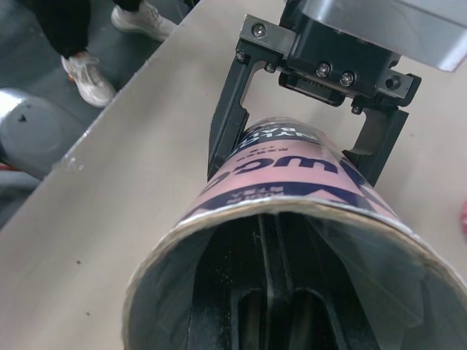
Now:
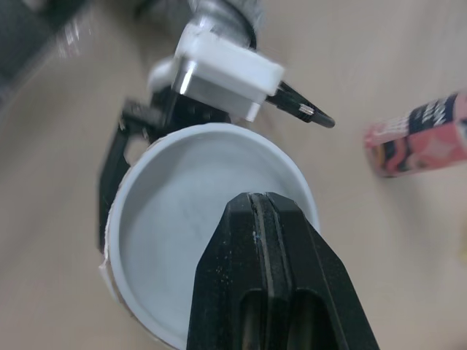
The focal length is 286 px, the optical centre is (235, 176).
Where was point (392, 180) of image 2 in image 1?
out of view
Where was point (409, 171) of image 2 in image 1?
out of view
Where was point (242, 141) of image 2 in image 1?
moved
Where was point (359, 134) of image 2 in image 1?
[452, 227]
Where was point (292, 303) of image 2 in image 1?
on the gripper
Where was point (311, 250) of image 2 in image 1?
on the gripper
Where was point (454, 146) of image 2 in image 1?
out of view
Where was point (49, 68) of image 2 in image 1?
[39, 199]
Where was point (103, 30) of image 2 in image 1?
[103, 146]
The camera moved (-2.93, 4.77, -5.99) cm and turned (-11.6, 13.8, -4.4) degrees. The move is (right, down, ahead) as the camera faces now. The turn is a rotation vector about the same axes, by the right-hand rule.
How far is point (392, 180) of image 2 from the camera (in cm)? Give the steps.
Same point in image 1: out of view, so can't triangulate
Depth ≈ 32.6 cm
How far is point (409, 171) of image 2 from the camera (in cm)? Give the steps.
Same point in image 1: out of view, so can't triangulate
Depth ≈ 29.5 cm
